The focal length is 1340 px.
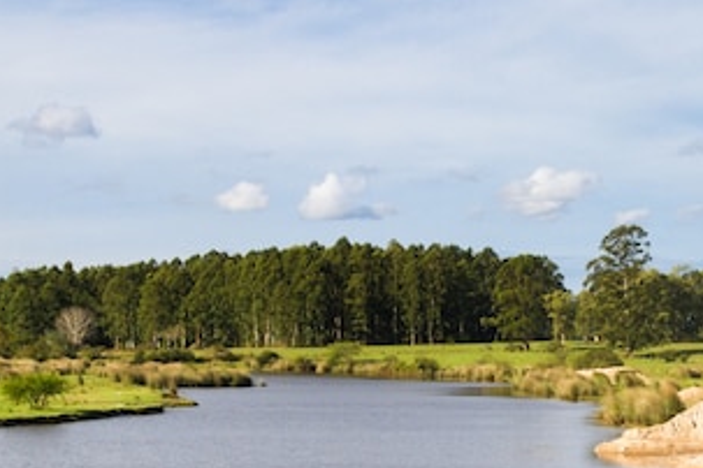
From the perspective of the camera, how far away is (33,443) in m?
57.1

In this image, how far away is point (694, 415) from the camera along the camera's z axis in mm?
50464

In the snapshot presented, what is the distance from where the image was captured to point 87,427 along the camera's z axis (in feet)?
223

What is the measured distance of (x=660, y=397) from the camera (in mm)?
70941

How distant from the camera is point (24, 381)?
7302 centimetres
